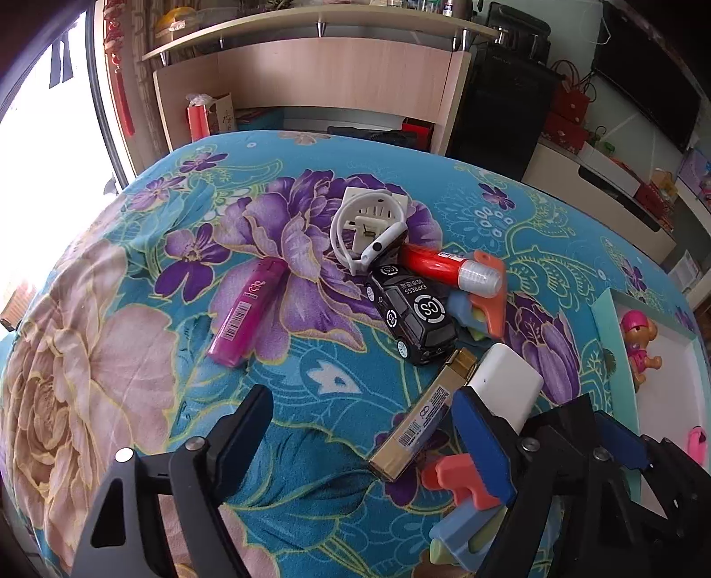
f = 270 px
How wide is the black toy car located at (411, 314) where the fingers would close on it? Answer: I'd put it at 4 centimeters.
What depth would a depth sensor at the camera report for the black toy car located at (411, 314)? Answer: The camera is 14 centimeters from the black toy car located at (411, 314).
